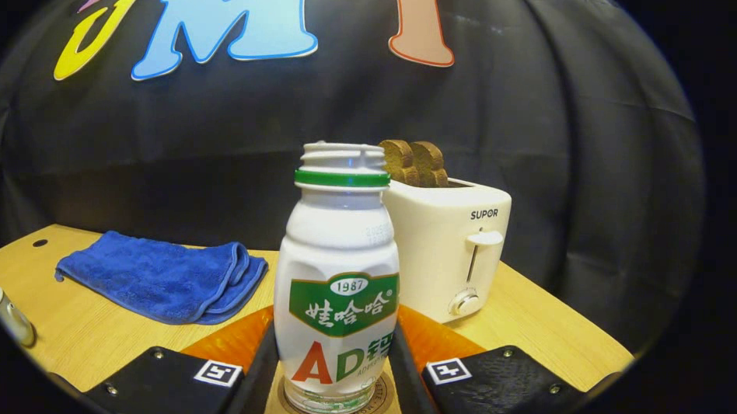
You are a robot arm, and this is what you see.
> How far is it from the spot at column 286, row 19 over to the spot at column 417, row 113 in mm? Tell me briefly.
roughly 294 millimetres
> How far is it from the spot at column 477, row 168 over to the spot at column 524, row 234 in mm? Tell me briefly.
roughly 211 millimetres
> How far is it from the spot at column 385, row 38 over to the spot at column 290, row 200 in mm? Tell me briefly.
roughly 361 millimetres
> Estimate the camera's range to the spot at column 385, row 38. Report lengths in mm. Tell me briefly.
Looks like 337 millimetres.
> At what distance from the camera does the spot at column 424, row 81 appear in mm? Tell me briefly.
The depth is 381 millimetres.
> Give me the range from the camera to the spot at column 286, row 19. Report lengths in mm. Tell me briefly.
That's 280 millimetres.
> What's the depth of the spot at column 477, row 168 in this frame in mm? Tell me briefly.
Somewhere near 456 millimetres.
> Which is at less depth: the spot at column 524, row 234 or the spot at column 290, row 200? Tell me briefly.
It looks like the spot at column 290, row 200 is nearer.
